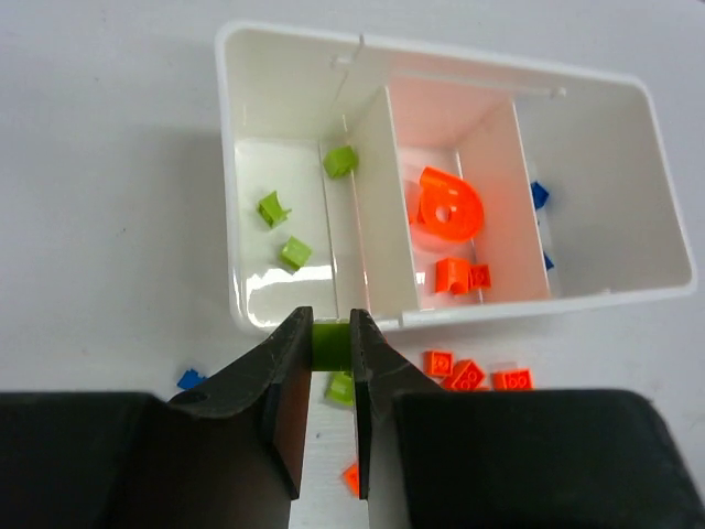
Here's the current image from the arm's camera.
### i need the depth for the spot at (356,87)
9.4 inches

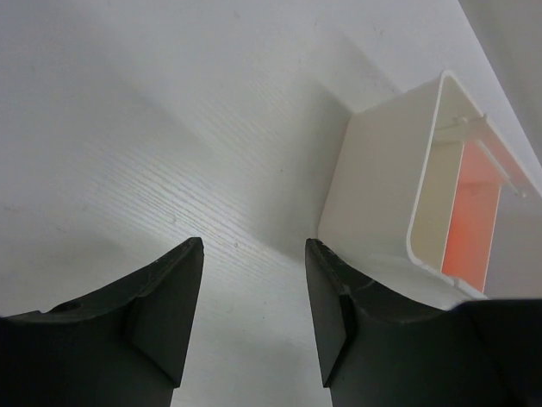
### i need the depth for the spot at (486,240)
13.1 inches

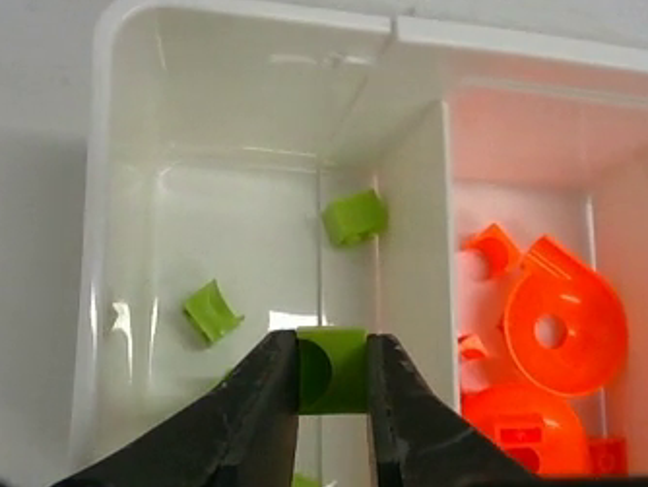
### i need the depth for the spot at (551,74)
8.0 inches

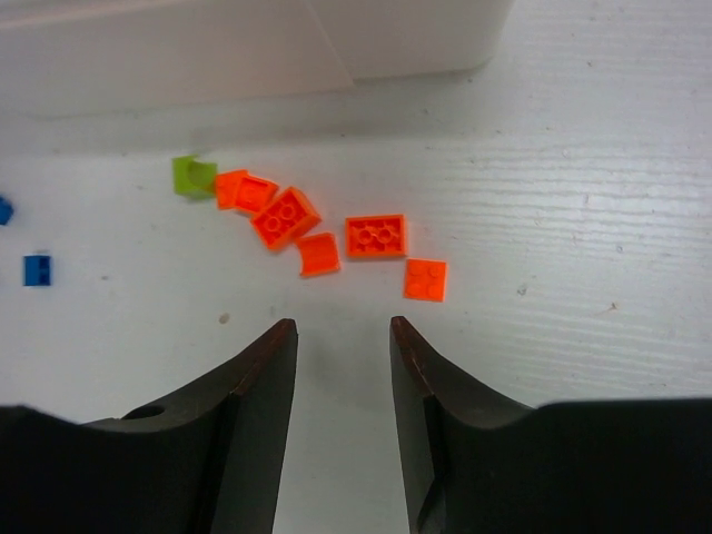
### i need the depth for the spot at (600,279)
6.4 inches

